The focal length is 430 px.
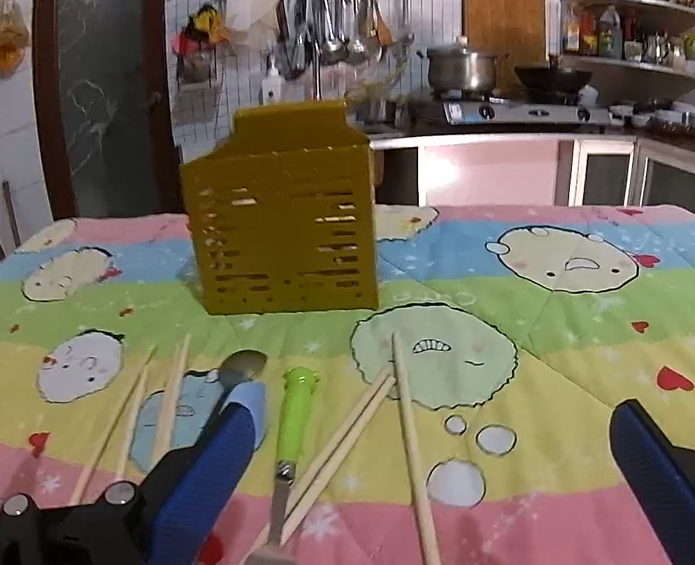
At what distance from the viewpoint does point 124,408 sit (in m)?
0.262

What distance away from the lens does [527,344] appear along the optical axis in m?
0.279

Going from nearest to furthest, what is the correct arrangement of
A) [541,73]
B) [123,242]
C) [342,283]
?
1. [342,283]
2. [123,242]
3. [541,73]

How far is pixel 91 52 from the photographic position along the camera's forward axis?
4.370 feet

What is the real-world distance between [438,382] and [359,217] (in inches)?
5.36

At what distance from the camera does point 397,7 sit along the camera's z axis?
57.60 inches

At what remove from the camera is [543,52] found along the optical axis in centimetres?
164.0

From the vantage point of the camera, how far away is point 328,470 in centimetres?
20.7

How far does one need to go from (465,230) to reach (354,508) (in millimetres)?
344

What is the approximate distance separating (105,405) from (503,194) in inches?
54.00

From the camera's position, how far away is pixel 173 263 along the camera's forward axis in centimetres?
45.9

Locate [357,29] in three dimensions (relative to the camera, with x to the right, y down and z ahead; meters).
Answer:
(0.001, -0.965, 1.456)

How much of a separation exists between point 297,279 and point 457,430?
0.179 m

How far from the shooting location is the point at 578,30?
1.572 meters

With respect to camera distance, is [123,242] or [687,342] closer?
[687,342]

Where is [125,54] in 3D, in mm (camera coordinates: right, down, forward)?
(-927, -871, 1374)

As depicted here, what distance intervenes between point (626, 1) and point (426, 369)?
6.691 feet

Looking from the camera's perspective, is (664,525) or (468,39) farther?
(468,39)

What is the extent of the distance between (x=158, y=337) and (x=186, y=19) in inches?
60.41

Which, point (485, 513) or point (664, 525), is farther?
point (485, 513)

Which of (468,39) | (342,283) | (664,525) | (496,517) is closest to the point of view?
(664,525)

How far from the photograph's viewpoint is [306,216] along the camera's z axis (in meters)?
0.324

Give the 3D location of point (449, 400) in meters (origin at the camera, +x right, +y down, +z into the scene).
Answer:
(0.059, 0.070, 0.244)
